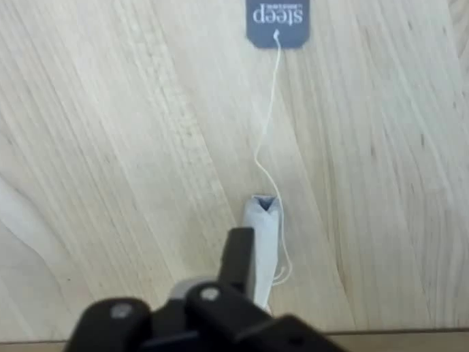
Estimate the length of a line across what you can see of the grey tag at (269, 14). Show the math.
Real size: about 2.8 cm
Edge pixels: (246, 14), (309, 14)
Size in pixels = 309 - 246 = 63 px
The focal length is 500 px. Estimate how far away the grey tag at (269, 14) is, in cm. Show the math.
Depth = focal length * real size / size in pixels = 500 * 2.8 / 63 = 22.2 cm
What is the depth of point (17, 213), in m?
0.242
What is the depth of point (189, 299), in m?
0.113
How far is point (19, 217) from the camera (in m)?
0.242
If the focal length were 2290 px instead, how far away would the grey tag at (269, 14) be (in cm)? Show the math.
Depth = focal length * real size / size in pixels = 2290 * 2.8 / 63 = 101.8 cm
